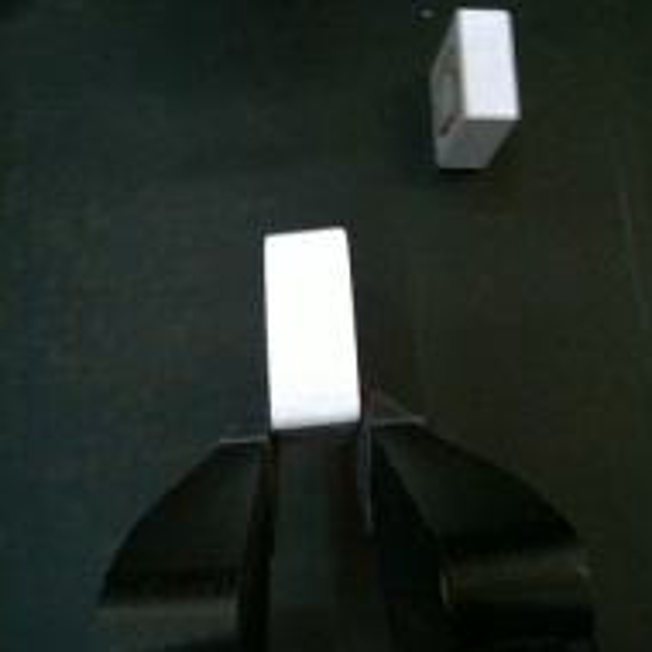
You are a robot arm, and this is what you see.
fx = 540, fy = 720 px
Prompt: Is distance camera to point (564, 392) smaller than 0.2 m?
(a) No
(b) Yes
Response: (a)

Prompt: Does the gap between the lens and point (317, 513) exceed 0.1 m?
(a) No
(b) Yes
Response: (b)

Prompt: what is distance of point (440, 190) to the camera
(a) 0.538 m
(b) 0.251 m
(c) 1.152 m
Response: (b)

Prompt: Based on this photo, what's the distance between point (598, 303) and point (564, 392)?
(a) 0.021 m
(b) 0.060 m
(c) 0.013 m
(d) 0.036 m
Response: (d)

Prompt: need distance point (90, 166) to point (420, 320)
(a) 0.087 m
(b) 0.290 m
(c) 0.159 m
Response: (c)

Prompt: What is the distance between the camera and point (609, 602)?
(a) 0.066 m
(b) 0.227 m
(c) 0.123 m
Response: (b)

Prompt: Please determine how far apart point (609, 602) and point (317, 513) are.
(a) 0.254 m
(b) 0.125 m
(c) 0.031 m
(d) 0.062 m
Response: (b)

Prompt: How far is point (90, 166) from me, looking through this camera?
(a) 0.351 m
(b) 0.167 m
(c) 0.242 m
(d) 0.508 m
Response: (c)

